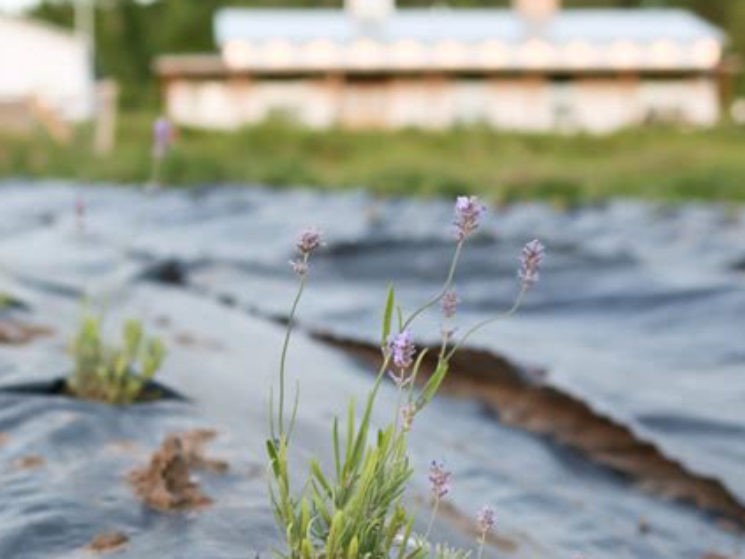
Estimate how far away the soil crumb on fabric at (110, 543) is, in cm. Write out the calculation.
Endpoints: (87, 545), (129, 538)
True size ≈ 8.5 cm
Size in pixels = √((129 − 87)² + (545 − 538)²) = 43 px
Focal length ≈ 1160 px
Distance = focal length × true size / size in pixels = 1160 × 8.5 / 43 = 229.3 cm
